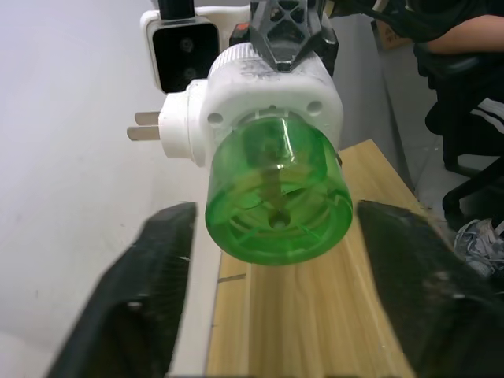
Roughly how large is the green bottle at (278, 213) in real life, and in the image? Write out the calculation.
Real size ≈ 4.7 cm
Opposite edges: (248, 123), (295, 262)
Size in the image = √((295 − 248)² + (262 − 123)²) = 147 px
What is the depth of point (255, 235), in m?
0.095
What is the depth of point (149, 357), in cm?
6.4
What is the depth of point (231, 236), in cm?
9.5
